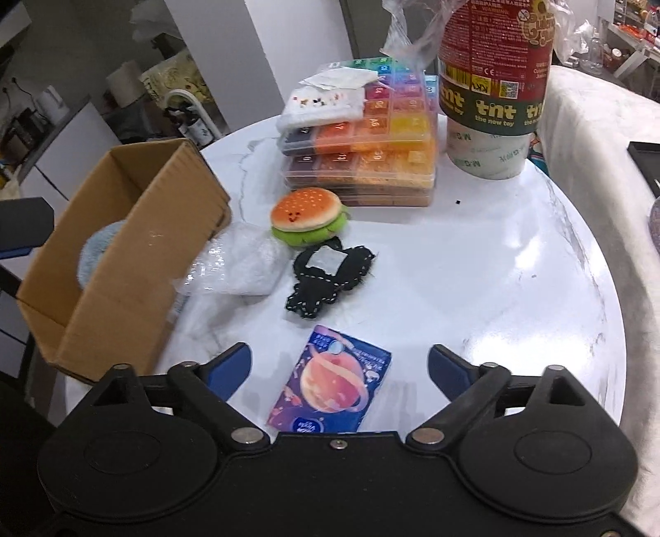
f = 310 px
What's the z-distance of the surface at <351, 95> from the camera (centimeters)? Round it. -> 25 centimeters.
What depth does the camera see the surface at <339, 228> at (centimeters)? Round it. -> 23 centimeters.
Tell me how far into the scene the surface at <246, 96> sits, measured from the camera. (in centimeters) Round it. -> 85 centimeters.
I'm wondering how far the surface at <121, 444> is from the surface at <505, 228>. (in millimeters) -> 266 millimeters.
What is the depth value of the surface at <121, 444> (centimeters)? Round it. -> 4 centimeters.
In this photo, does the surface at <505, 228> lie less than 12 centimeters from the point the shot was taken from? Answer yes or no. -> No.
